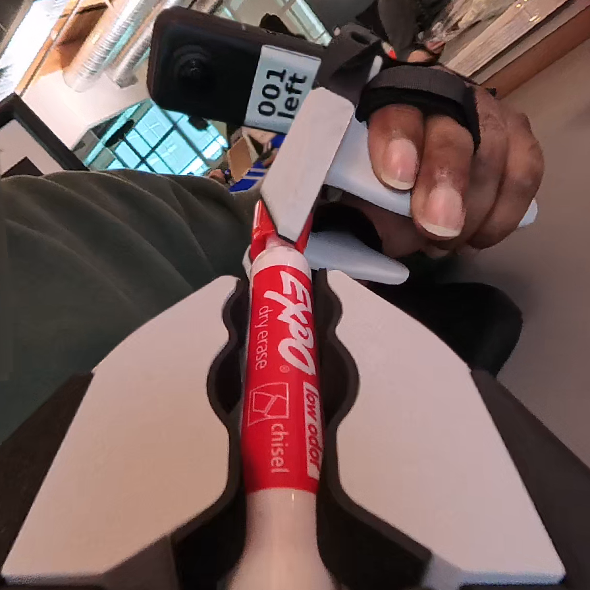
the surface at (550, 10) depth value ... 69 centimetres
viewer distance to the surface at (258, 84) ... 26 centimetres
the surface at (374, 154) depth value ... 17 centimetres
the surface at (127, 264) depth beyond the surface at (575, 384) ... 13 centimetres
